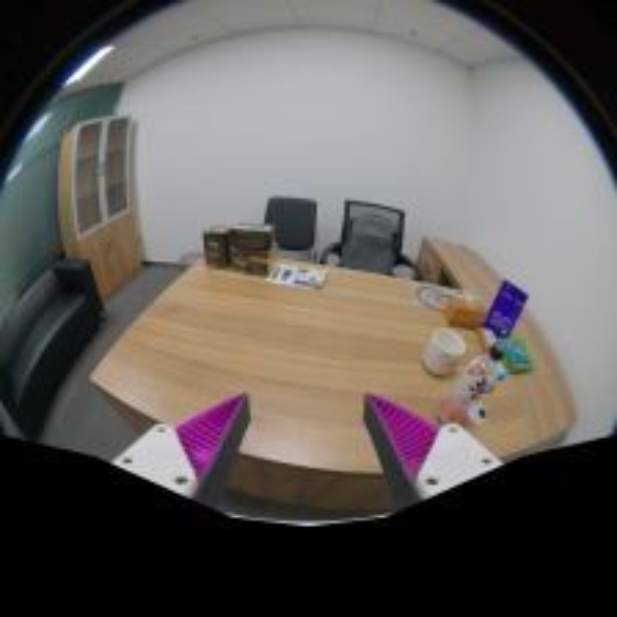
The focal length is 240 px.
Input: 1 metre — is the large oval wooden table at (263, 337) closer than that to the camera? Write 1 for yes and 0 for no.
Output: 1
Input: Estimate how far from the lens the purple box at (508, 304) is. Report lengths in m. Round it.
Output: 0.61 metres
Input: Out of the surface at (375, 207) and the surface at (229, 296), which one is the farther away?
Output: the surface at (375, 207)
Input: What's the depth of the surface at (279, 320) in this frame? Report lengths in m. Round it.
Output: 0.65 metres
